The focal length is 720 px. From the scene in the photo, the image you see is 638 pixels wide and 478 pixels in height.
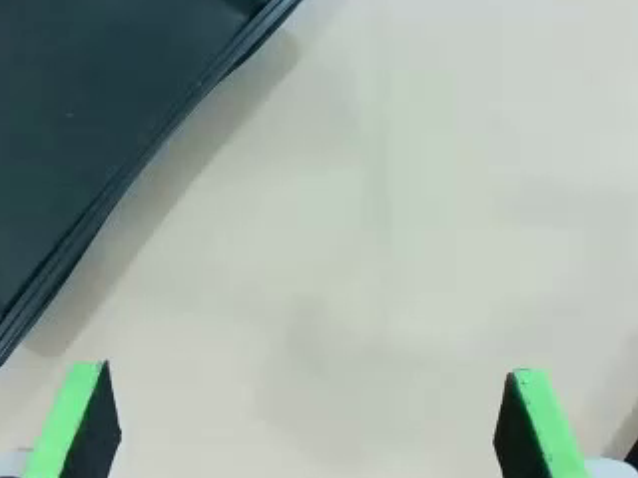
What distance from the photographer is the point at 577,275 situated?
0.288 metres

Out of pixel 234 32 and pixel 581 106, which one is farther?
pixel 581 106

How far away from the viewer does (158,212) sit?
259 millimetres

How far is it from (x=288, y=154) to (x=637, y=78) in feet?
0.550

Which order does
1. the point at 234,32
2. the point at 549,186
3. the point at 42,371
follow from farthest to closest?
the point at 549,186
the point at 234,32
the point at 42,371

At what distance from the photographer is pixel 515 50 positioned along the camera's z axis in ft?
0.955

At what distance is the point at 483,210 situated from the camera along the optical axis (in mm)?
282

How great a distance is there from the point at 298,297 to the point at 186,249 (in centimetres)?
4.5

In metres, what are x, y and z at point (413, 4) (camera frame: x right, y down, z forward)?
(0.040, -0.097, 0.284)

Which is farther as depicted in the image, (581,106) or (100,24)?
(581,106)

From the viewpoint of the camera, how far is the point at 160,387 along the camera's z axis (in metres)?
0.254

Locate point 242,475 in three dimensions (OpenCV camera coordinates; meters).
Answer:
(-0.028, 0.089, 0.257)

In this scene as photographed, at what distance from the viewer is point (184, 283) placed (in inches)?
10.18

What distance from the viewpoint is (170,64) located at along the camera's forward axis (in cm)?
26.1

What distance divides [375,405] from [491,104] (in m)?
0.130

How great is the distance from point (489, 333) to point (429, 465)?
0.057m

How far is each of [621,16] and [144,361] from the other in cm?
25.9

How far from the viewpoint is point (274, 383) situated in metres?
0.262

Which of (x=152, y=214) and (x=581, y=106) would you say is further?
(x=581, y=106)

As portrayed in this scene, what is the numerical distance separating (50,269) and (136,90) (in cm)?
7.8

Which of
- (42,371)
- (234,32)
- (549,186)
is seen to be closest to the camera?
(42,371)

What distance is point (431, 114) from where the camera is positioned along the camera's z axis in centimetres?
28.1

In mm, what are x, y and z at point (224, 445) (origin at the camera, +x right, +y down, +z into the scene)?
(-35, 77, 257)
